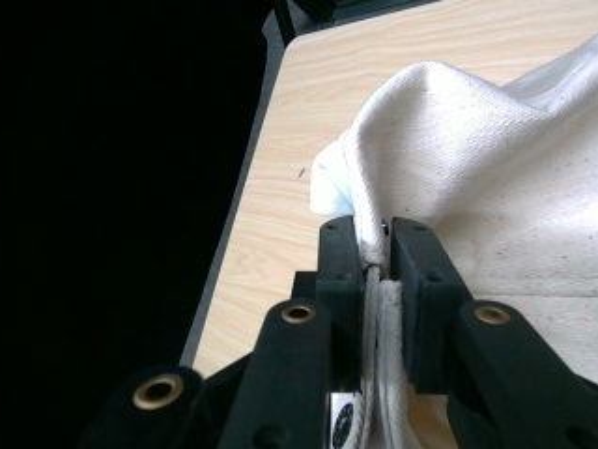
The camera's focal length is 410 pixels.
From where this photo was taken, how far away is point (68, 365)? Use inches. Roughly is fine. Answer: 36 in.
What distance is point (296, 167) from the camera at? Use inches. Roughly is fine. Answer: 22 in.
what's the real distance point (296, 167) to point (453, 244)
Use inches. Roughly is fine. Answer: 16 in.
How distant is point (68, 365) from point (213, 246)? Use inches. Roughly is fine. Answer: 18 in.
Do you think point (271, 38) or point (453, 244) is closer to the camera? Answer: Point (453, 244).
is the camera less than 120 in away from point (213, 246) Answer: Yes.
